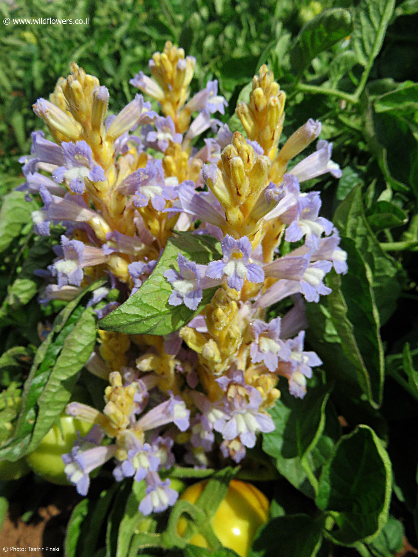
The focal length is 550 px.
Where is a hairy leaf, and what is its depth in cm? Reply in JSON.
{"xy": [160, 291], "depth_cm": 25.6}
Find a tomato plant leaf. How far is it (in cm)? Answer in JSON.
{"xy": [356, 487], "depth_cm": 32.8}
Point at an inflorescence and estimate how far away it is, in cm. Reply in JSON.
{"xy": [131, 239], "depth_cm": 29.2}
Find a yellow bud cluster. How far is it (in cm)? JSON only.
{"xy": [239, 185], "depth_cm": 24.4}
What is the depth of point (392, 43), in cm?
51.2
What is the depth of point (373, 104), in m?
0.388
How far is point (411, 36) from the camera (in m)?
0.497
